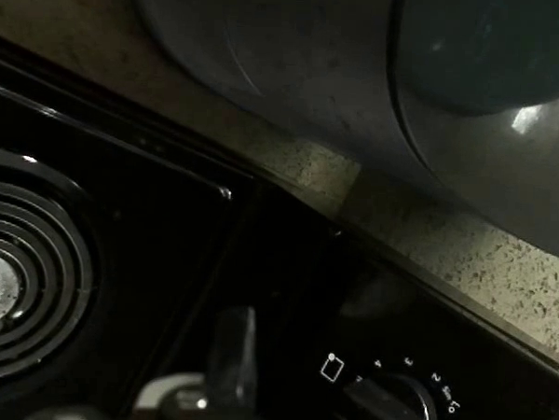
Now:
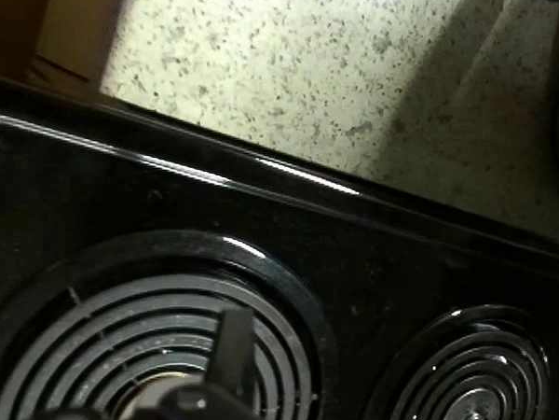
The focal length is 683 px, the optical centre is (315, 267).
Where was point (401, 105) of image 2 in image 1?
out of view
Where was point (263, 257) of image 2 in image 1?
out of view
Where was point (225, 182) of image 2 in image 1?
out of view
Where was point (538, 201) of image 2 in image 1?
[123, 56]
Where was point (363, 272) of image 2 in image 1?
out of view
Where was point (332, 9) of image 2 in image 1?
out of view
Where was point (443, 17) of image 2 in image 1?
out of view
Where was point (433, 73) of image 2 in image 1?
out of view
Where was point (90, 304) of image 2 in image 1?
out of view
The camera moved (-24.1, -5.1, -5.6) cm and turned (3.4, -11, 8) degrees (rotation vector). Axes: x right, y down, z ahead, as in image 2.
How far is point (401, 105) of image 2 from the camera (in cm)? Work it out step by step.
In image 1: out of view, so can't triangulate
Depth by eye: about 47.8 cm
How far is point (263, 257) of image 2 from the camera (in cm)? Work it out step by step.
In image 1: out of view, so can't triangulate
Depth by eye: about 40.4 cm
